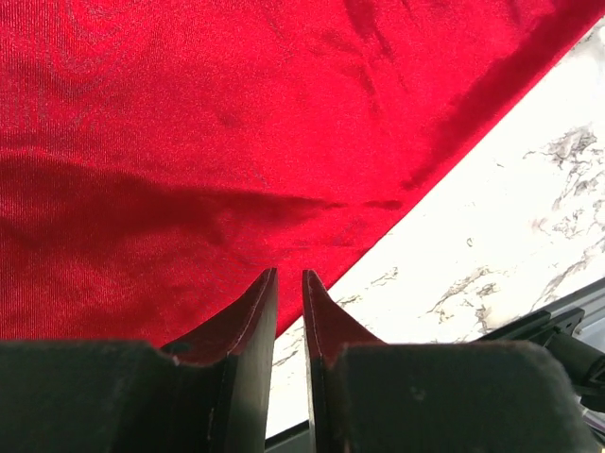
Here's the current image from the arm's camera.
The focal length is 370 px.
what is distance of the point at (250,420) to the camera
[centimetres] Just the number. 8
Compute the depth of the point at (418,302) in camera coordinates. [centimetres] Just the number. 31
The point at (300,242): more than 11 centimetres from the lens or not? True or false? true
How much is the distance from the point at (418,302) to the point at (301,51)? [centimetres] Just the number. 22
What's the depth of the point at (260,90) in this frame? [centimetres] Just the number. 18
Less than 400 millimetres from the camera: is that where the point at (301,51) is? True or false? true
